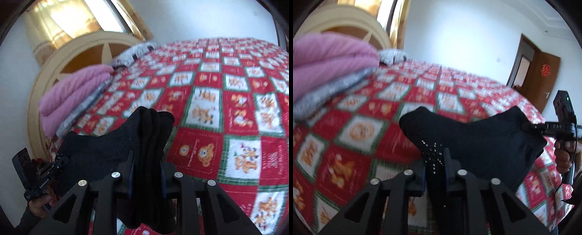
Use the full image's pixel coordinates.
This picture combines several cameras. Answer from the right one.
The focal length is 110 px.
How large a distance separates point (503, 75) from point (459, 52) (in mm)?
1158

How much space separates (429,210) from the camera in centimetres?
10.8

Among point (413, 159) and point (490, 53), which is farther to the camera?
point (490, 53)

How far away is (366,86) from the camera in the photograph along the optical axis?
357 mm

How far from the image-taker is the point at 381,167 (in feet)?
0.457

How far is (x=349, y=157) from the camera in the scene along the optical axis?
0.435 ft

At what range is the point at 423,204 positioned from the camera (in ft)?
0.369

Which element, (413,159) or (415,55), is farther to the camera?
(415,55)

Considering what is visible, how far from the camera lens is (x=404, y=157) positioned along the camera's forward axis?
0.163 m

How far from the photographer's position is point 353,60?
0.285 metres

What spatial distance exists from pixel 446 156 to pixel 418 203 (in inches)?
3.04

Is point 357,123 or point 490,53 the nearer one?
point 357,123

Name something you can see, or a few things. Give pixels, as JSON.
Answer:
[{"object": "brown door", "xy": [545, 76]}, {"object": "black pants", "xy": [482, 145]}]

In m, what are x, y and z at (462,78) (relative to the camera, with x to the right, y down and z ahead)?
(0.220, -0.351, 0.789)

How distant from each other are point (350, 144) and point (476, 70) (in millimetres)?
2457

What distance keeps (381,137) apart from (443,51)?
2.213 m

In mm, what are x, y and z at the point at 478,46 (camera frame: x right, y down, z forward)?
(899, -1567, 1724)

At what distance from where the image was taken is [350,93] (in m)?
0.285
